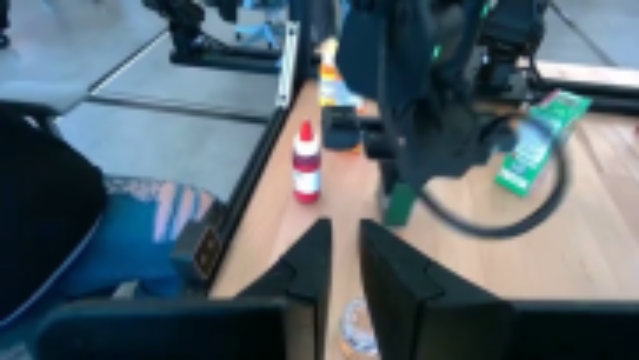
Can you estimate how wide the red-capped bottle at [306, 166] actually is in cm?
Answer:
3.3 cm
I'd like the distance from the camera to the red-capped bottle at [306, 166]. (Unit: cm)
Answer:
37.6 cm
